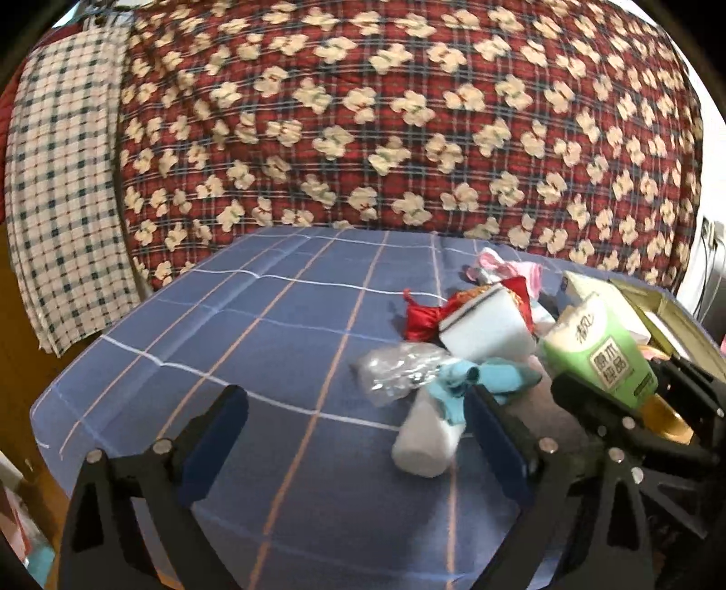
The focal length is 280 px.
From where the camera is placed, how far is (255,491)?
0.118m

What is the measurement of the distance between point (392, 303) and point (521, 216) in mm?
397

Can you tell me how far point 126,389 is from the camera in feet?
0.538

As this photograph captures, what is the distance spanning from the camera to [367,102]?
40.0 centimetres

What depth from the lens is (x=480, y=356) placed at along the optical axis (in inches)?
6.94

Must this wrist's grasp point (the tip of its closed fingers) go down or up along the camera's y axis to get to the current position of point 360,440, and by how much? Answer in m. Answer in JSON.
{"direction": "down", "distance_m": 0.043}

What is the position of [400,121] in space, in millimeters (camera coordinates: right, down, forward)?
(82, -339, 410)

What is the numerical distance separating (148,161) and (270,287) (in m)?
0.622

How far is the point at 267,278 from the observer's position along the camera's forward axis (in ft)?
1.129

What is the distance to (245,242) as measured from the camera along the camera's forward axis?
1.582 ft

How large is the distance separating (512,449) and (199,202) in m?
0.744

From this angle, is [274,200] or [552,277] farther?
[274,200]

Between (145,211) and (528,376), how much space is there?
87.1cm

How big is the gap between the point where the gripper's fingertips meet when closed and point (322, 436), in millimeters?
52

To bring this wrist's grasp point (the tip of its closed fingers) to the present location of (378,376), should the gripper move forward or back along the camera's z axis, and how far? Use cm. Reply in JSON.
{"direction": "forward", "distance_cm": 3.7}

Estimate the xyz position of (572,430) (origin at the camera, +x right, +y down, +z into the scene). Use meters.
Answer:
(0.137, 0.075, 0.122)

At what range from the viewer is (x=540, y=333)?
0.658ft

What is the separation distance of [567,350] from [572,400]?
0.025 m

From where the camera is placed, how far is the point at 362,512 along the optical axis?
0.113 metres

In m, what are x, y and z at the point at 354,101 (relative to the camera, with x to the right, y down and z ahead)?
(-0.002, -0.380, 0.403)

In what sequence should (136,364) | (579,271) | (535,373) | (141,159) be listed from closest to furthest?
1. (535,373)
2. (136,364)
3. (579,271)
4. (141,159)

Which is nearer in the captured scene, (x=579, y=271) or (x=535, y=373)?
(x=535, y=373)

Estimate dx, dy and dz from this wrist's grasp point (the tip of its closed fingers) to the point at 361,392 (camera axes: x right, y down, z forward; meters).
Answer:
(0.005, 0.023, 0.058)

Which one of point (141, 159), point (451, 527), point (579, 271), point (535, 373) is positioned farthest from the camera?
point (141, 159)

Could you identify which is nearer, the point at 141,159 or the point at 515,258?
the point at 515,258

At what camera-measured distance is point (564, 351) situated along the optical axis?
0.345ft

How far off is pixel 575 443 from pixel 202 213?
2.556ft
